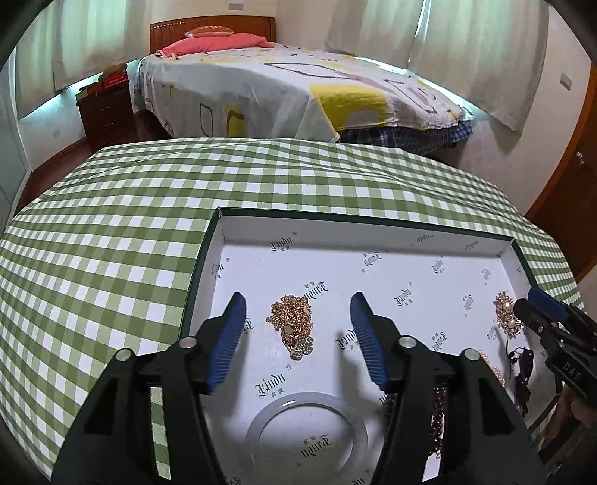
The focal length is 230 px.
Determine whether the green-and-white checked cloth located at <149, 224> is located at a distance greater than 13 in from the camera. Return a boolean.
False
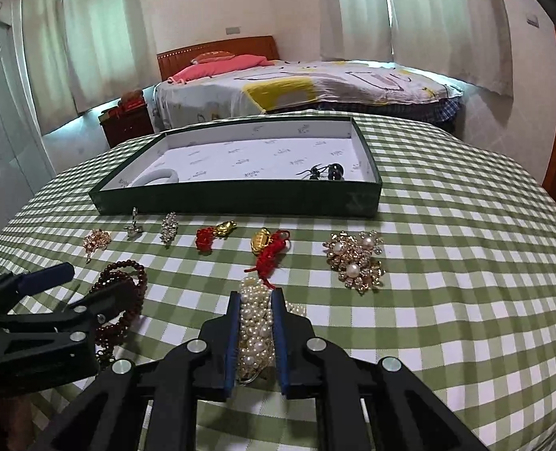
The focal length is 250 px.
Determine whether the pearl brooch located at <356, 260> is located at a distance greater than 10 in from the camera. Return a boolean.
False
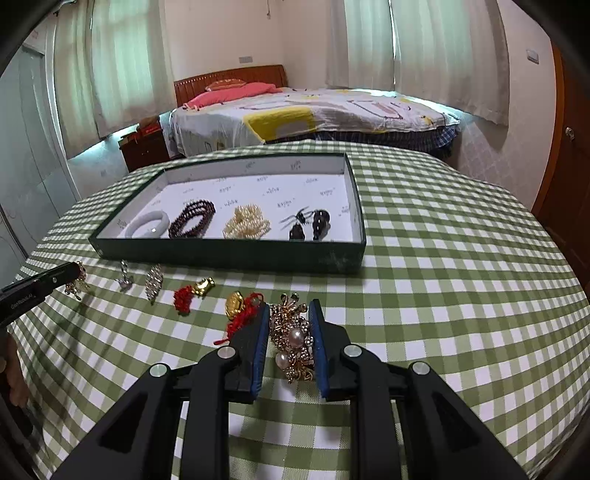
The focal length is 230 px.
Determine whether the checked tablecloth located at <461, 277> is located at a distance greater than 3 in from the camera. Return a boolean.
True
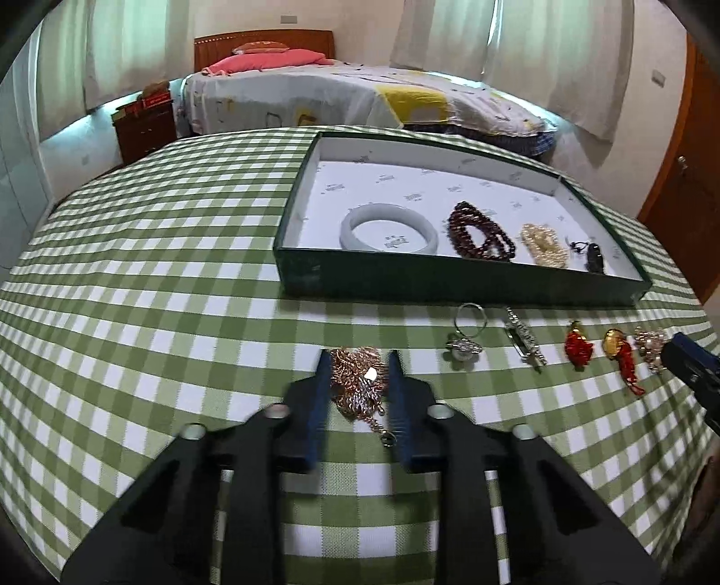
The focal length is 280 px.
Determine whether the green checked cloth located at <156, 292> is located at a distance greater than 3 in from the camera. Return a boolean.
True
